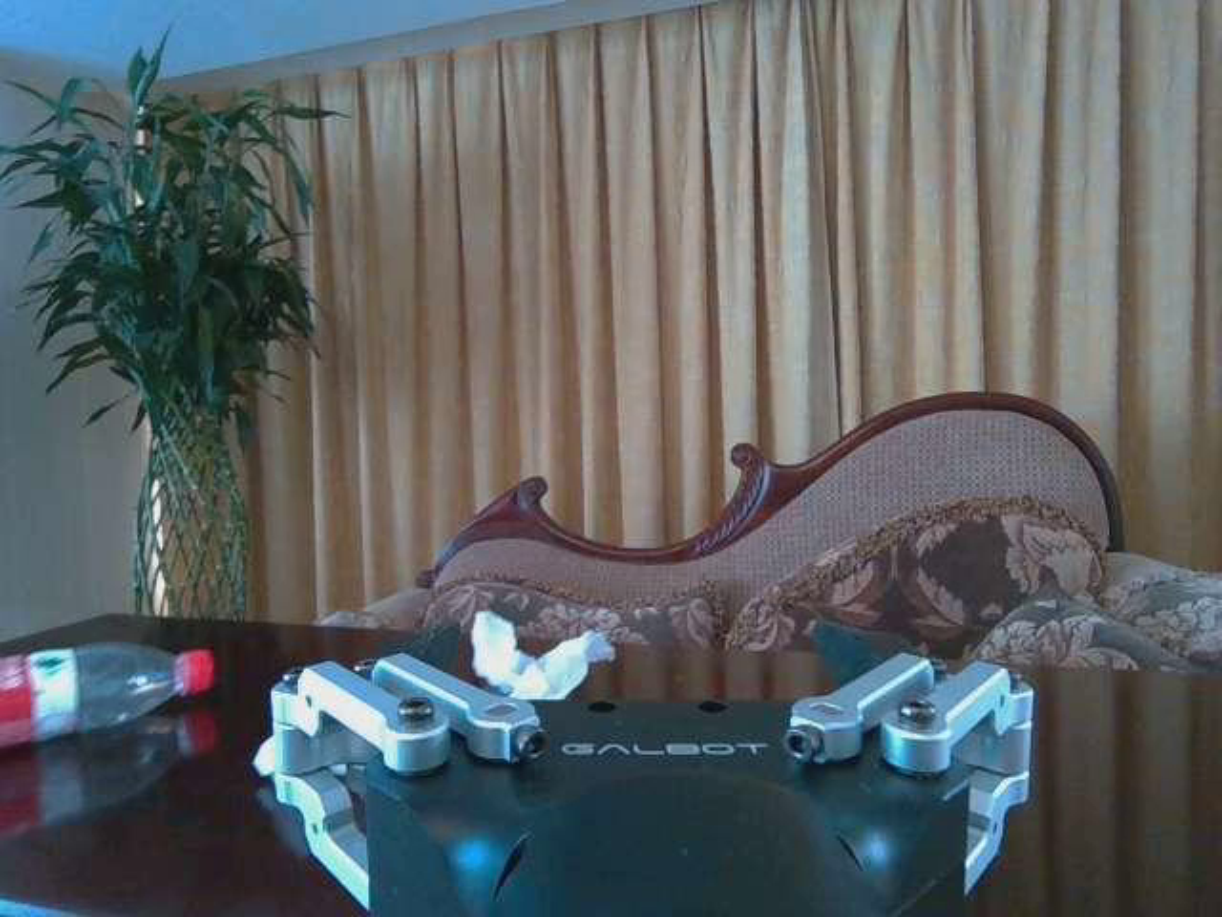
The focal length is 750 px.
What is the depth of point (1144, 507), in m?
2.119
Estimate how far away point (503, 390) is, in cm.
262.5
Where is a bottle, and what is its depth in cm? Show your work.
Pixel: (96, 686)
Edges: (97, 644), (110, 725)
Size in pixels = √((110 - 97)² + (725 - 644)²) = 82 px
True size ≈ 6.0 cm
Distance from the camera = focal length · true size / size in pixels = 750 · 6.0 / 82 = 54.9 cm
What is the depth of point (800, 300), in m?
2.287
